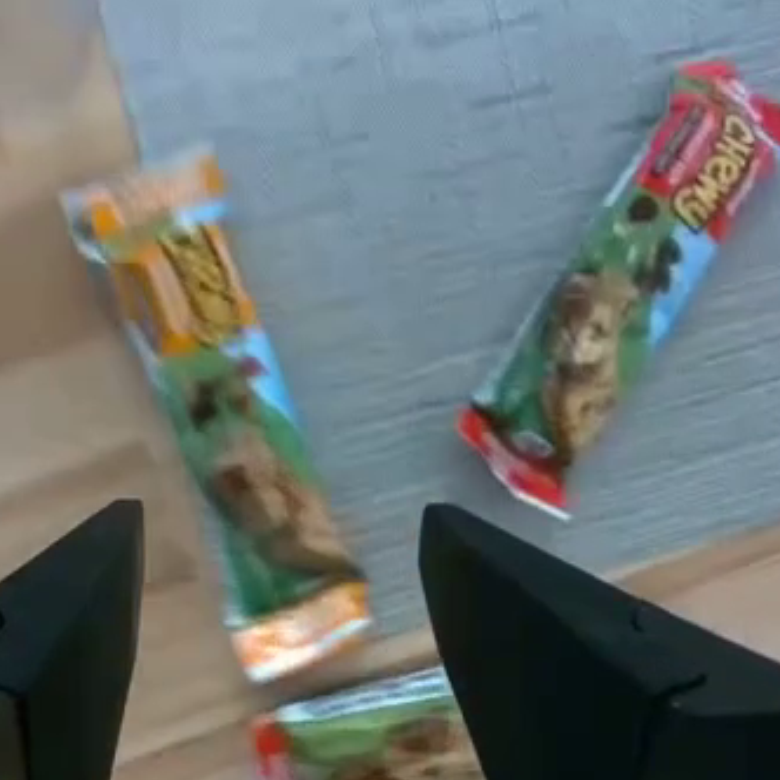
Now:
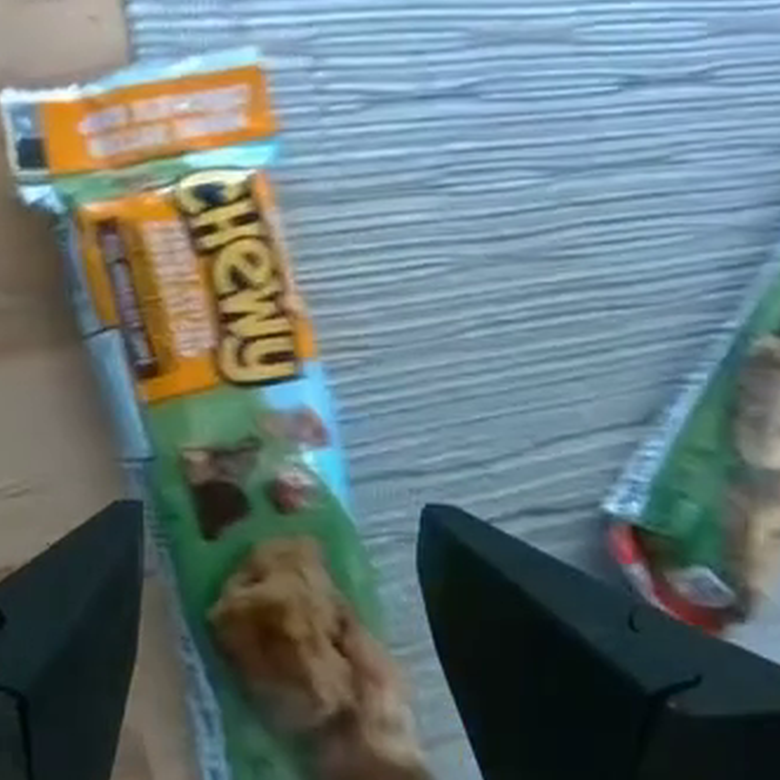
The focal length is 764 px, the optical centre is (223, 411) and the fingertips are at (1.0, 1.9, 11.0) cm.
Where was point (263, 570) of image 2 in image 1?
[232, 447]
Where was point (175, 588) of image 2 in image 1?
[182, 458]
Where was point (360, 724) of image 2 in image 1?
[296, 531]
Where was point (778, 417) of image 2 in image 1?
[587, 327]
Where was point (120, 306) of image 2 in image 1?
[138, 308]
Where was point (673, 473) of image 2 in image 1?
[509, 371]
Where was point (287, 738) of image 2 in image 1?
[253, 540]
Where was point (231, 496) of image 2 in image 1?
[209, 408]
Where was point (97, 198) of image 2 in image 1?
[120, 248]
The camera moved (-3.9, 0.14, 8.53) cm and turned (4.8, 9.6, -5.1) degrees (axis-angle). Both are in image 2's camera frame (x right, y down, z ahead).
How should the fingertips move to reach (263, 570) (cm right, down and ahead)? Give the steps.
Match in image 1: (232, 447)
Lens distortion: small
Corrected for the turn = (232, 447) rotated by (-4.8, -9.6, 5.1) degrees = (96, 507)
Shift in x = 96 - 263 = -167 px
Pixels from centre = 96 - 223 = -127 px
Depth = (focal length * move right - pixels from centre * move ahead) / shift = (764 * (-3.9) - (-127) * 8.53) / (-167) = (-2979.6 - (-1083.31)) / (-167) = -1896.29 / (-167) = 11.4 cm
Right of the camera = (x - centre x) * depth / focal length = (263 - 223) * 11.4 / 764 = 0.6 cm
Down from the camera = (y - centre y) * depth / focal length = (570 - 411) * 11.4 / 764 = 2.4 cm
Offset = (right, down, depth) - fingertips = (0.6, 2.4, 11.4) - (1.0, 1.9, 11.0) = (-0.4, 0.5, 0.4) cm
Between the fingers? yes
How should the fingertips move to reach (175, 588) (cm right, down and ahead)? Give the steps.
Match in image 1: (182, 458)
Lens distortion: small
Corrected for the turn = (182, 458) rotated by (-4.8, -9.6, 5.1) degrees = (43, 515)
Shift in x = 43 - 175 = -132 px
Pixels from centre = 43 - 223 = -180 px
Depth = (focal length * move right - pixels from centre * move ahead) / shift = (764 * (-3.9) - (-180) * 8.53) / (-132) = (-2979.6 - (-1535.4)) / (-132) = -1444.2 / (-132) = 10.9 cm
Right of the camera = (x - centre x) * depth / focal length = (175 - 223) * 10.9 / 764 = -0.7 cm
Down from the camera = (y - centre y) * depth / focal length = (588 - 411) * 10.9 / 764 = 2.5 cm
Offset = (right, down, depth) - fingertips = (-0.7, 2.5, 10.9) - (1.0, 1.9, 11.0) = (-1.7, 0.6, -0.1) cm
Between the fingers? yes
